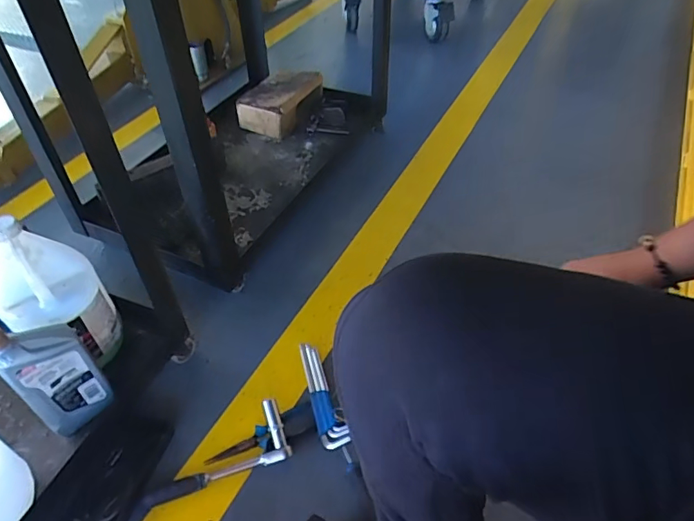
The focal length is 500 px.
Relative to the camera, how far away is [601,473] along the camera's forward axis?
1.204 ft

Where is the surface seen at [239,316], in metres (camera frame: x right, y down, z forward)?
(-0.236, 0.123, 1.063)

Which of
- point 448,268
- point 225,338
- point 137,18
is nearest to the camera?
point 448,268

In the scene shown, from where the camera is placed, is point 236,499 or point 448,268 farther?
point 236,499

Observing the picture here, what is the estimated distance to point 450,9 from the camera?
1.833 metres

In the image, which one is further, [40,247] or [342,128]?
[342,128]

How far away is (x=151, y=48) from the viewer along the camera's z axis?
2.164 feet

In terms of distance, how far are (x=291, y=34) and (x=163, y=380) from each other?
1.786m

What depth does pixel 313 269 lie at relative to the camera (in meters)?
1.222

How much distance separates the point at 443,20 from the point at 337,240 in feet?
3.421

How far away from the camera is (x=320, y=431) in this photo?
0.829m

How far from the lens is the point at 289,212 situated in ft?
3.845

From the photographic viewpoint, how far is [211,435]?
2.704 ft

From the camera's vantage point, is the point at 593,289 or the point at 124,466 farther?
the point at 124,466

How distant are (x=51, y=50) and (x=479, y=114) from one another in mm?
1307

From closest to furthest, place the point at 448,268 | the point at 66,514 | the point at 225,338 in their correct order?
1. the point at 448,268
2. the point at 66,514
3. the point at 225,338

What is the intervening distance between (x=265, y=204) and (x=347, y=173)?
0.281m

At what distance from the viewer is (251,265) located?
107.0cm

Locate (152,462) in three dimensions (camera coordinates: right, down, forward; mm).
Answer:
(-332, 342, 818)

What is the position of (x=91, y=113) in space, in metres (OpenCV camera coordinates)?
(-0.316, -0.182, 0.589)

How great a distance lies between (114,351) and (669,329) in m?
0.797

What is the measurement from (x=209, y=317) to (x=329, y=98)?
803 millimetres

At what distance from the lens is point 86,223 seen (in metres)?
1.084
